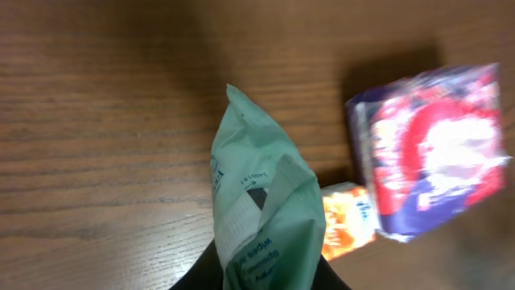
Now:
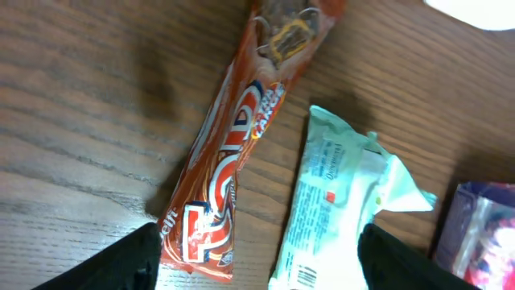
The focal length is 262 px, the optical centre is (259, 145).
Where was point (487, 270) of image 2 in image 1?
[382, 164]
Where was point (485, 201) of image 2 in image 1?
[360, 106]
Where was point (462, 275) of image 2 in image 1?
[371, 177]
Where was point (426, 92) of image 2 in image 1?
[271, 35]
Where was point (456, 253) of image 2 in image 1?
[362, 161]
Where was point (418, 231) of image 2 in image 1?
[332, 156]
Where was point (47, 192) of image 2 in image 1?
out of view
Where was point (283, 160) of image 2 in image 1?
[160, 148]
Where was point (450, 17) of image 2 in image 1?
out of view
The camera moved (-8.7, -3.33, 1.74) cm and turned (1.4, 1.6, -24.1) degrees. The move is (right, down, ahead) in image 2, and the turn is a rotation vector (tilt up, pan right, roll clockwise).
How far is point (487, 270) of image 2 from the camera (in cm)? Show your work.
In image 1: (382, 164)
Lens distortion: small
Without the rotation = (382, 164) rotated by (-1.4, -1.6, 24.1) degrees = (354, 217)
Parallax in x = 354 - 487 = -133 px
Pixels from centre = 354 - 259 = 95 px
Depth = (focal length · move right - pixels from centre · move ahead) / parallax = (262 · (-8.7) - 95 · 1.74) / (-133) = (-2279.4 - 165.3) / (-133) = -2444.7 / (-133) = 18.4 cm
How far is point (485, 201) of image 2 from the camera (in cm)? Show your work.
In image 1: (360, 106)
Lens distortion: small
Without the rotation = (360, 106) rotated by (-1.4, -1.6, 24.1) degrees = (357, 155)
Parallax in x = 357 - 485 = -128 px
Pixels from centre = 357 - 259 = 98 px
Depth = (focal length · move right - pixels from centre · move ahead) / parallax = (262 · (-8.7) - 98 · 1.74) / (-128) = (-2279.4 - 170.52) / (-128) = -2449.92 / (-128) = 19.1 cm
